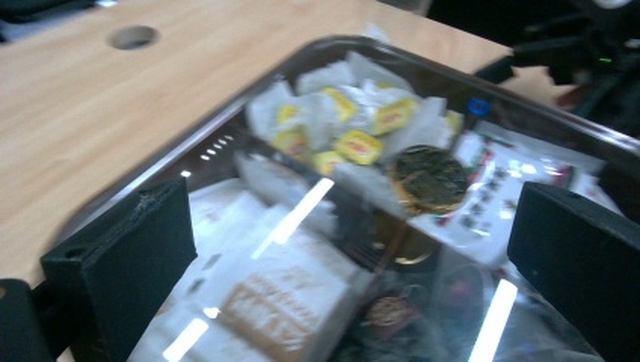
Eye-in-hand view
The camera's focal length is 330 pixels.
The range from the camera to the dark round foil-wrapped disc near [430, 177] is 13.3 cm.
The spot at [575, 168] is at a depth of 18.5 cm.
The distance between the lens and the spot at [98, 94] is 29.3 cm.
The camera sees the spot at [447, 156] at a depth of 13.9 cm.
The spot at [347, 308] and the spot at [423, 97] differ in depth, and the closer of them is the spot at [347, 308].
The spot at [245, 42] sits 35.2 cm from the camera.
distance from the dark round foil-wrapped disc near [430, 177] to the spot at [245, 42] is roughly 29.3 cm
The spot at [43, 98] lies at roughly 28.7 cm from the camera.
